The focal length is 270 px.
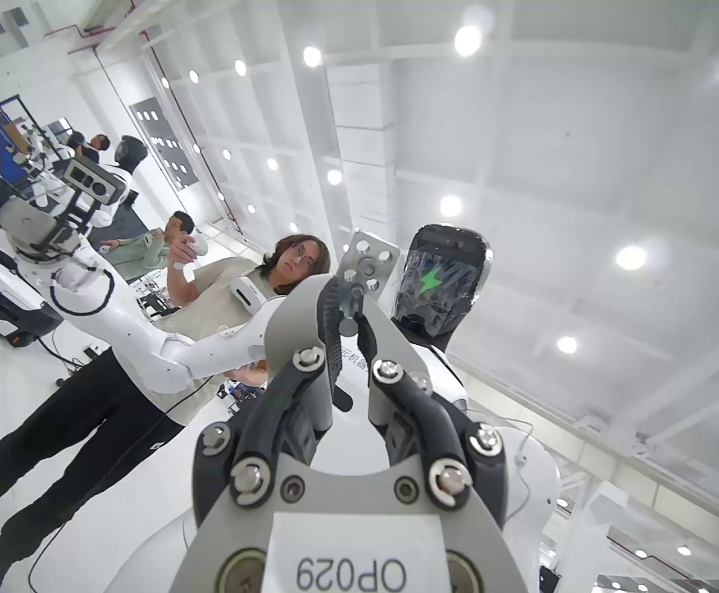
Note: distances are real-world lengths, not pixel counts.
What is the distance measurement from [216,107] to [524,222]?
214.41 inches

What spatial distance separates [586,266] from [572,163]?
1061 mm

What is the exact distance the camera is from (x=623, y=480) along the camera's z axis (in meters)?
3.331

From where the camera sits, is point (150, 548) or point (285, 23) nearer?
point (150, 548)

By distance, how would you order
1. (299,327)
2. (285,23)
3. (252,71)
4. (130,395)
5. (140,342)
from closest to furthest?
1. (299,327)
2. (140,342)
3. (130,395)
4. (285,23)
5. (252,71)

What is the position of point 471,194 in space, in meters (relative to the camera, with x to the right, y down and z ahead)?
(1.387, -1.230, 3.011)

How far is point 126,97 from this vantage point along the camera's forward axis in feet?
15.387

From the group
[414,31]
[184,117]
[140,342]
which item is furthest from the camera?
[184,117]

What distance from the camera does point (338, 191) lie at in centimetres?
449.6

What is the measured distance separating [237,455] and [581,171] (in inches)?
125.54

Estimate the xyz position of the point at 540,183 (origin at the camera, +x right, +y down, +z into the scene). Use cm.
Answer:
(183.7, -114.0, 248.6)

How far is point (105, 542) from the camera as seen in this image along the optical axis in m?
1.251

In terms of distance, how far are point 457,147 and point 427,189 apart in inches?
24.39

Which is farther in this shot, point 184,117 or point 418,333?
point 184,117

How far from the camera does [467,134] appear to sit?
2.654 metres

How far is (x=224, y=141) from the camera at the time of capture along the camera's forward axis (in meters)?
5.264

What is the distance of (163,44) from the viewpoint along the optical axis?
4.404 m

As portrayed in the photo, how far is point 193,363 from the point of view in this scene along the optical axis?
0.578m

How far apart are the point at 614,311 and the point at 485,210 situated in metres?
1.734

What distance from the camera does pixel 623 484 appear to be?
3292mm

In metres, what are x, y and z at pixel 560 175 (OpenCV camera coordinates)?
(1.923, -1.154, 2.335)

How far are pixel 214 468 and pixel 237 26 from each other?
17.227 ft

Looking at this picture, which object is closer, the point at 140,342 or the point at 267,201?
the point at 140,342
